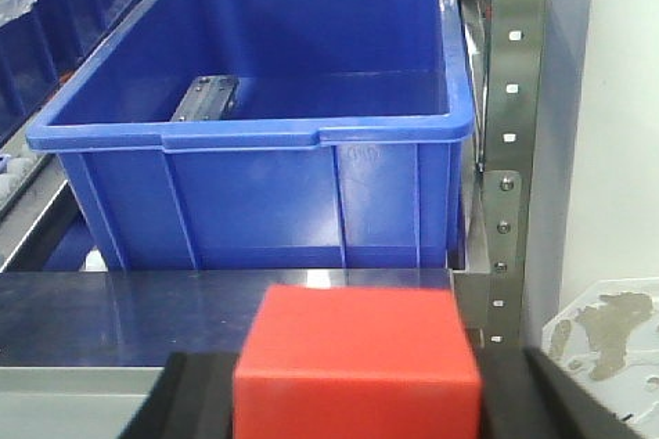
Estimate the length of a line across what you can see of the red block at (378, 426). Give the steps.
Actual size ≈ 3.1 cm
Edge pixels: (233, 426), (478, 426)
Apparent size = 478 − 233 = 245 px
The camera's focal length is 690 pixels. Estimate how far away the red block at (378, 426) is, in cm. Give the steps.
Depth = focal length × actual size ÷ apparent size = 690 × 3.1 ÷ 245 = 8.7 cm
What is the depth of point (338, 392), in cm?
8.5
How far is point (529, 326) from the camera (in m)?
0.923
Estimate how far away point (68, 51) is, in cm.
100.2
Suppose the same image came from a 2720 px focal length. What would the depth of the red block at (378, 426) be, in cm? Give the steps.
Depth = focal length × actual size ÷ apparent size = 2720 × 3.1 ÷ 245 = 34.4 cm
